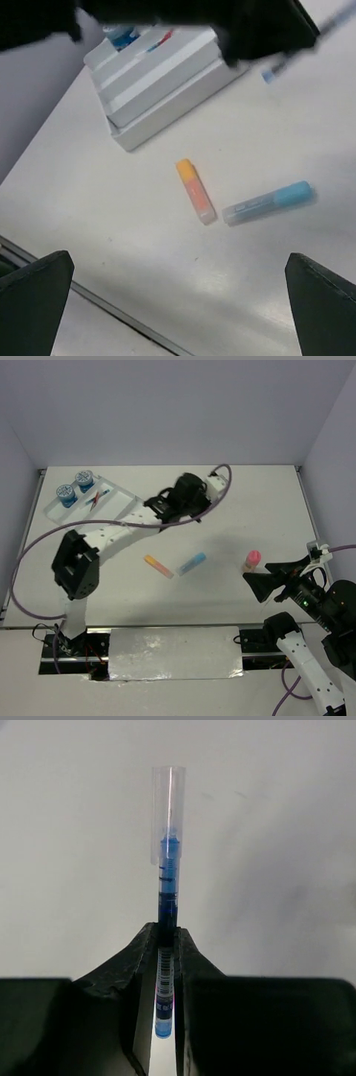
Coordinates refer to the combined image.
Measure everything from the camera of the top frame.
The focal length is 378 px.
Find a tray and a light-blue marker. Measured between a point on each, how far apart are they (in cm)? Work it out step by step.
Tray: pixel (164, 76), depth ≈ 68.2 cm
Light-blue marker: pixel (269, 203), depth ≈ 48.1 cm
Difference across the image ≈ 27.8 cm
Depth difference = 68.2 − 48.1 = 20.1 cm
Straight-line distance = √(difference across the image² + depth difference²) = √(27.8² + 20.1²) = 34.3 cm
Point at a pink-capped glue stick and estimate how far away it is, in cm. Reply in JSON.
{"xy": [197, 192], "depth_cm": 55.0}
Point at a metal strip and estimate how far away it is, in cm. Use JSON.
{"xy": [180, 352], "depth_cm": 45.6}
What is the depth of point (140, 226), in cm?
58.2
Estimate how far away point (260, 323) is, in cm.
42.9
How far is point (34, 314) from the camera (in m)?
0.117
